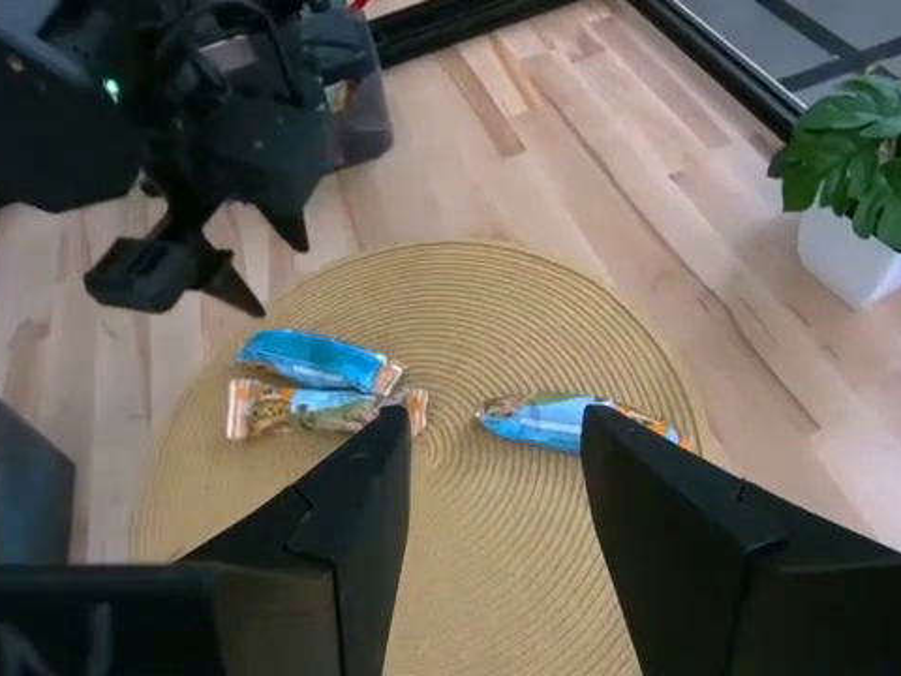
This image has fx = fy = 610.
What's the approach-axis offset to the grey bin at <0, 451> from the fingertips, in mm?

220 millimeters from the fingertips.

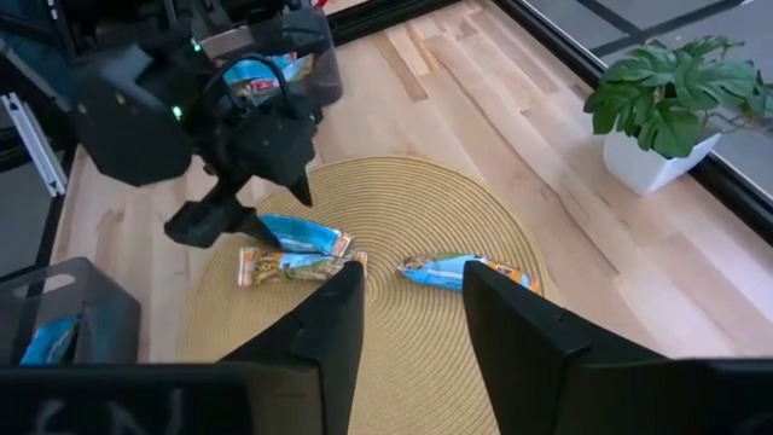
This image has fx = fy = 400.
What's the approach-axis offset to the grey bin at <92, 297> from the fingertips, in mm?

219 millimeters from the fingertips.

